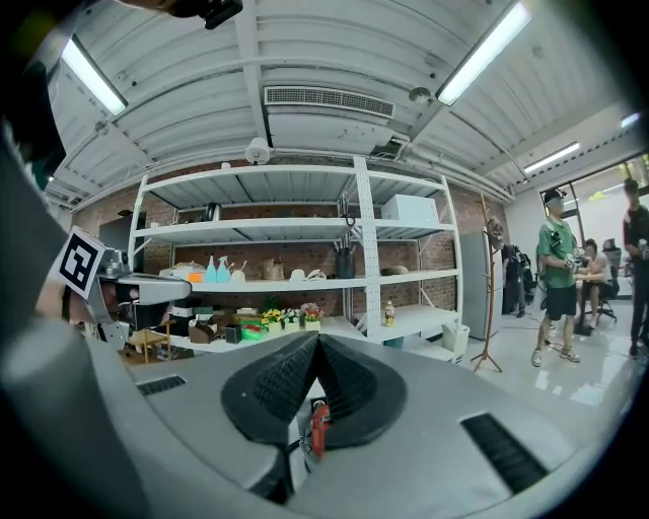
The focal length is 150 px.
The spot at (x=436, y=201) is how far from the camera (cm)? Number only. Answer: 199.9
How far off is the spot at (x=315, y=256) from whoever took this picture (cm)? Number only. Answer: 162.9
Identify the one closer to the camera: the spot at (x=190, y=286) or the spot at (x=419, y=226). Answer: spot at (x=190, y=286)
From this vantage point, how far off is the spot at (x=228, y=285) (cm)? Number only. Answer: 87.7
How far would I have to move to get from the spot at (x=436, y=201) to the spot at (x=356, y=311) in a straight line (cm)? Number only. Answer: 210.1
